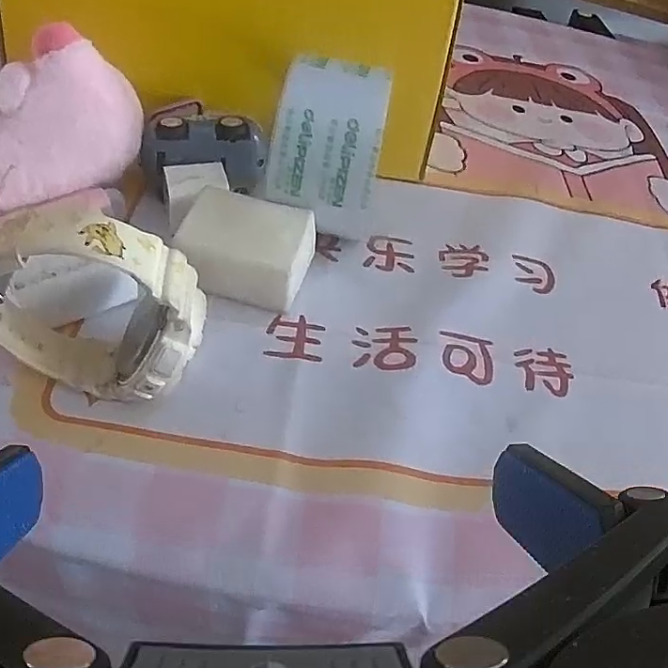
(1) If this photo were flipped horizontally, left to right, would the grey toy car be on the right or left side of the pink plush pig?
Solution: Left.
(2) An instruction says 'move ___ from the cream wristwatch to reach the grey toy car' in the camera's view. Which word would make it wrong, right or left?
Solution: Left.
(3) If the wrist camera were aimed at the tape roll, which way should it pan to aim at the pink plush pig, left or right?
Solution: Left.
(4) Counting pixel columns from the left edge, does the open yellow box at column 213, row 7 come before the middle column?
Solution: Yes.
(5) For someone being photographed and looking back at this camera, is the cream wristwatch on their left or right?
Solution: Right.
